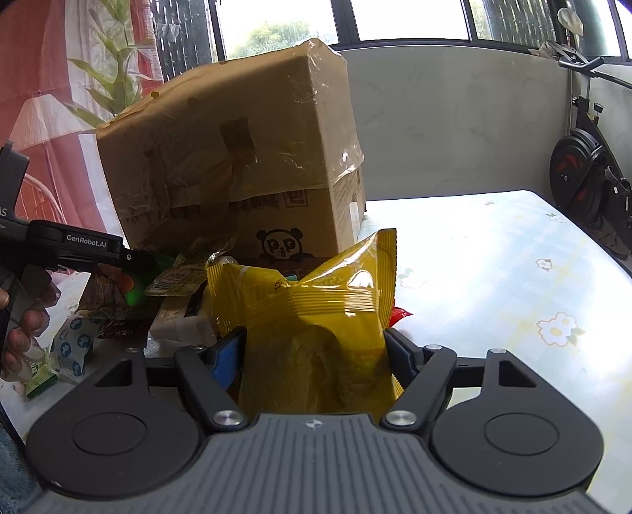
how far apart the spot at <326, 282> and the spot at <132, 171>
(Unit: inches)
~11.2 inches
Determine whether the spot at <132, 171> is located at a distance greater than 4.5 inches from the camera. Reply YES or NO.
YES
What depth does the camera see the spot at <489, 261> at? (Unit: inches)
~10.5 inches
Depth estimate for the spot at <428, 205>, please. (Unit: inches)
~17.3 inches
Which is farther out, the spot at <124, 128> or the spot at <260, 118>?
the spot at <124, 128>
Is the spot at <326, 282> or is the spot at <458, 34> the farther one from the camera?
the spot at <458, 34>
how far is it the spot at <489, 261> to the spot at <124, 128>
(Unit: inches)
~16.2 inches
